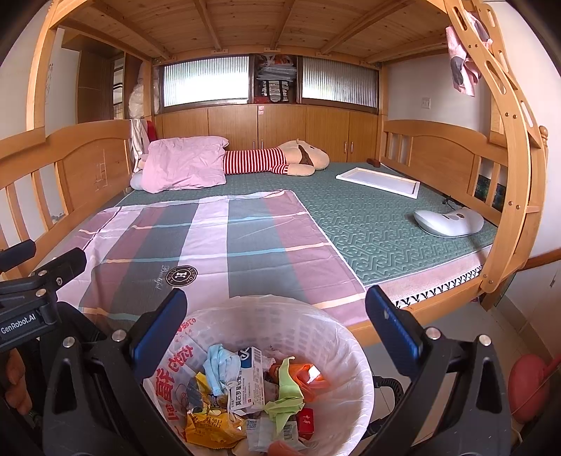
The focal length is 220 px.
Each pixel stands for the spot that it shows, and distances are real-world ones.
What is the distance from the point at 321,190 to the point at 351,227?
0.389 m

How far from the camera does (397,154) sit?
148.1cm

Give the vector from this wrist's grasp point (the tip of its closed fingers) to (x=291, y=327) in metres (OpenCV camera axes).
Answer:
(0.020, 0.120, 0.186)

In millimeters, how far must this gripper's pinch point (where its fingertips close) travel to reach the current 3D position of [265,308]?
201

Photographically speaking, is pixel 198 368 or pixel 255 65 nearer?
pixel 198 368

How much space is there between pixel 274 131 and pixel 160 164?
2.978ft

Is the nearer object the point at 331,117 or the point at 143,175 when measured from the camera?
the point at 143,175

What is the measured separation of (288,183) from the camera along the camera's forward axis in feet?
3.757

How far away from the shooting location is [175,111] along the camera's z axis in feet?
4.578

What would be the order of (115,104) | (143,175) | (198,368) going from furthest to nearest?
(115,104) > (143,175) > (198,368)

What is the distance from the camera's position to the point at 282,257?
54.5cm

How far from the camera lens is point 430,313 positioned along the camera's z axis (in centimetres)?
42.4

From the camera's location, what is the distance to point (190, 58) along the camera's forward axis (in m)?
1.164

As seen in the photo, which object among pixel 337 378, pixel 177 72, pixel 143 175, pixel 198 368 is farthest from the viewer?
pixel 177 72

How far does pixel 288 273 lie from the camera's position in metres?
0.490

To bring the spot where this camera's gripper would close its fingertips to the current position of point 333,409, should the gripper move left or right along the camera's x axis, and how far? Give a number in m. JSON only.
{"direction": "right", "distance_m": 0.072}

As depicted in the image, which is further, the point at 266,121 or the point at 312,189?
the point at 266,121

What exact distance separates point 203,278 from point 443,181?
1377mm

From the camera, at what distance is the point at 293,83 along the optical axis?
61.06 inches

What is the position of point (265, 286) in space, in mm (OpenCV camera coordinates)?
(-27, 125, 451)

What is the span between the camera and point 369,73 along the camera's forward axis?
4.680 ft

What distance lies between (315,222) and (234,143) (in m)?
1.160

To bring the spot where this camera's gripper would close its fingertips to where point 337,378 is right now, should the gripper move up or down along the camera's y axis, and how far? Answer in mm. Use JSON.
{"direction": "down", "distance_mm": 172}

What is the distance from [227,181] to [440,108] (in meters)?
1.477

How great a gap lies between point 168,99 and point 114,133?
2.347 ft

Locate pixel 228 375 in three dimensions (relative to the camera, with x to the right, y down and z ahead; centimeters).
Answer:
(-7.5, 22.3, 26.4)

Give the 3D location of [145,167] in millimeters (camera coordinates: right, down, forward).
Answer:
(-745, -342, 1019)
